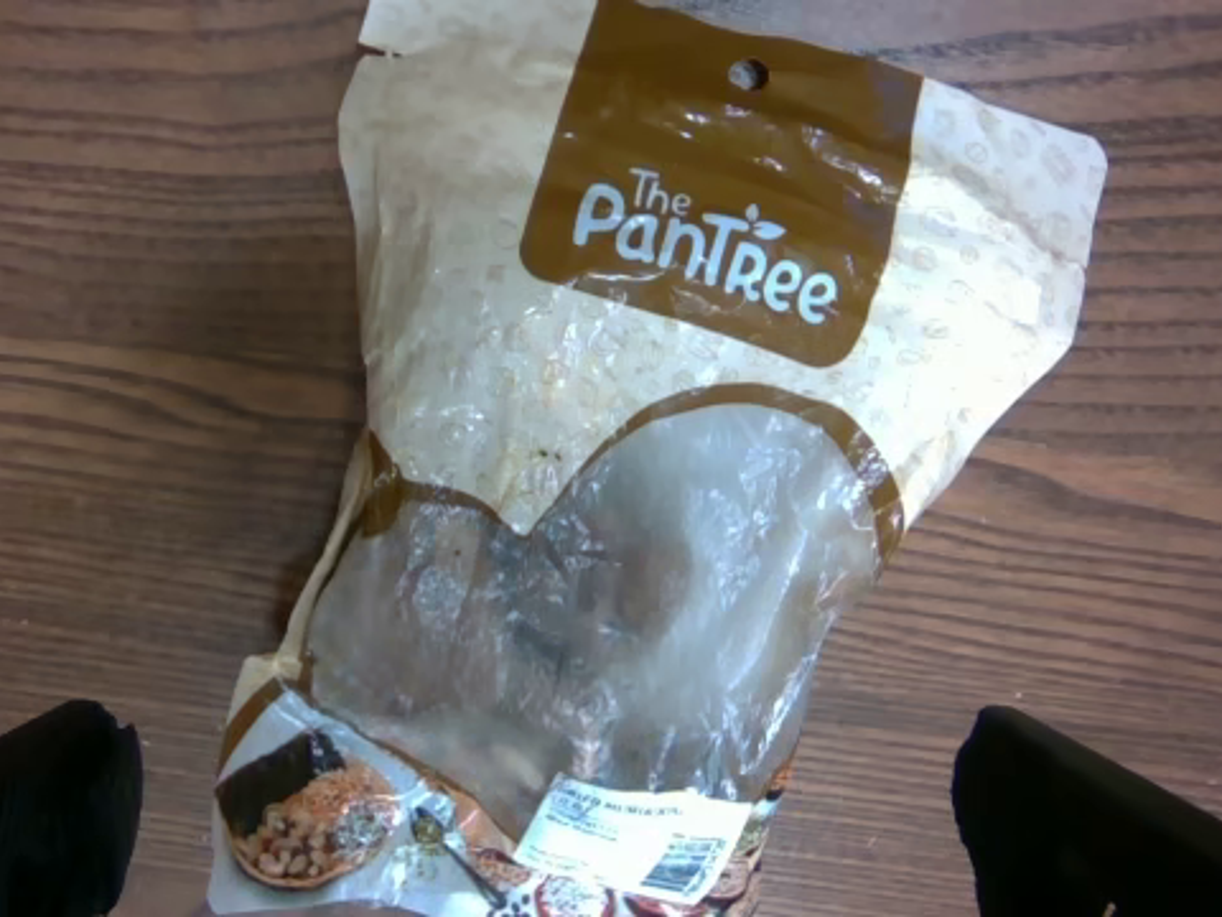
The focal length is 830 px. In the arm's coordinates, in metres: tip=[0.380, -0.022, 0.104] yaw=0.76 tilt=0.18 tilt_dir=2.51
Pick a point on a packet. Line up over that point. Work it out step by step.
Packet: at (724, 245)
Going straight down, the gripper lands at: (531, 523)
Offset right in the image ≈ 0.037 m
Offset up in the image ≈ 0.055 m
Image right, in the arm's axes = (cos(yaw), sin(yaw)) = (cos(0.76), sin(0.76)) = (0.725, 0.689)
Image up, in the arm's axes = (-sin(yaw), cos(yaw)) = (-0.689, 0.725)
Move = offset right × image right + offset up × image up = 0.037 × (0.725, 0.689) + 0.055 × (-0.689, 0.725) = (-0.011, 0.065) m
Goal = tip + move = (0.380, -0.022) + (-0.011, 0.065) = (0.369, 0.043) m
Distance to move = √((-0.011)² + 0.065²) = 0.066 m
Already lined up (within 0.02 m)? 0.066 ≥ 0.02, so no
